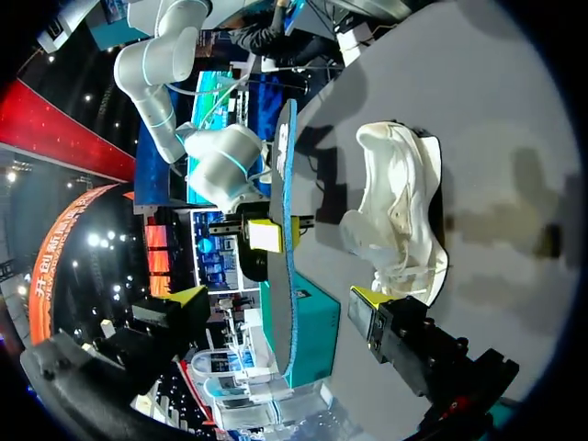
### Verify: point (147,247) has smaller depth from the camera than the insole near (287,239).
no

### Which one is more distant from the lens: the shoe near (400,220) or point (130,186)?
point (130,186)

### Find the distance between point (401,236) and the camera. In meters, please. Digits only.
0.19

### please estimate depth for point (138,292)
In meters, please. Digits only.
4.26

